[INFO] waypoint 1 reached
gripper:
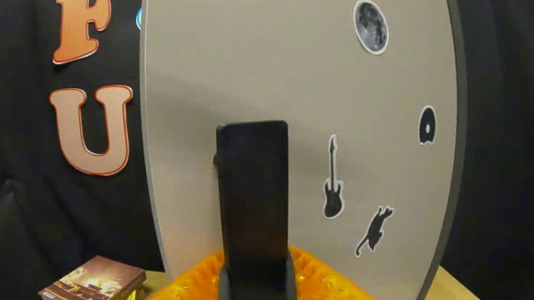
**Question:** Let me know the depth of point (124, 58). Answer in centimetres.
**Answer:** It's roughly 76.5 cm from the lens.

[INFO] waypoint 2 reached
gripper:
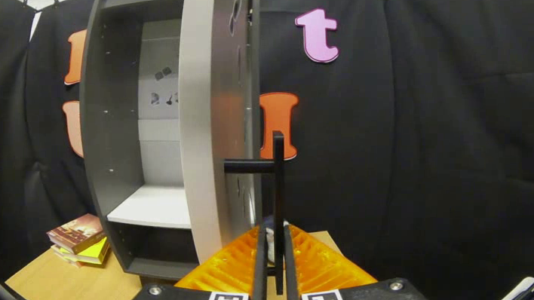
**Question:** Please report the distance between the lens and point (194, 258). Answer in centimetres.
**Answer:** About 62.7 cm.

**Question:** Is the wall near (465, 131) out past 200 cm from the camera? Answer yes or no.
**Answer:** no

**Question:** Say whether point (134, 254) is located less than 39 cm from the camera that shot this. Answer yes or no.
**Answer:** no

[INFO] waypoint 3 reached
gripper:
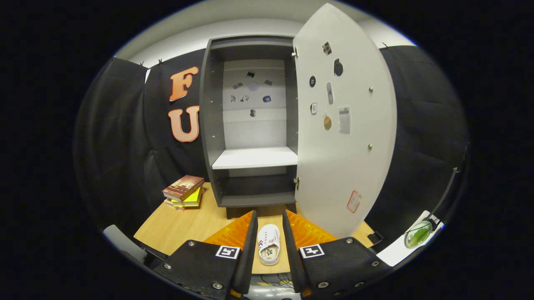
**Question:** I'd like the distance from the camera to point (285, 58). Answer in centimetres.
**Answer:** The depth is 59.2 cm.

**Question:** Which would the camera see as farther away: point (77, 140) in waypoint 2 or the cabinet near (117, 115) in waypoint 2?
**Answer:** Point (77, 140) in waypoint 2 is the farther one.

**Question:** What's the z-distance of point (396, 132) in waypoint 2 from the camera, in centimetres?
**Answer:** Close to 102.3 cm.

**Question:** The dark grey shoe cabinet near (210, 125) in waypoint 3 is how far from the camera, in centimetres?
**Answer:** The depth is 49.3 cm.

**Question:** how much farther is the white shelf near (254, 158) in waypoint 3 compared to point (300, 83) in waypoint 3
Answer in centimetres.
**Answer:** It's 15.9 cm deeper.

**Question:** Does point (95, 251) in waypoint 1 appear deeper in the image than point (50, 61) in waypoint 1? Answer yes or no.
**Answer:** yes

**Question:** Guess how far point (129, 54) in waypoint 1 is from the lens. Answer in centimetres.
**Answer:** Around 76.4 cm.

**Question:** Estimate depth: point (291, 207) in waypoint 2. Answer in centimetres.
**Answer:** Somewhere near 105.6 cm.

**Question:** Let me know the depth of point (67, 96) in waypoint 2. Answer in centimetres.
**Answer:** I'd say 87.3 cm.

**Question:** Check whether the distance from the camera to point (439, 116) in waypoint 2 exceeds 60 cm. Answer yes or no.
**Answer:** yes

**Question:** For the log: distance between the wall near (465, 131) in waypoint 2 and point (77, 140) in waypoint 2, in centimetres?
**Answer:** roughly 166.6 cm

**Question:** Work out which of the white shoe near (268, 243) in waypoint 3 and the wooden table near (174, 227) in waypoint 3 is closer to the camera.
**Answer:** I'd say the white shoe.

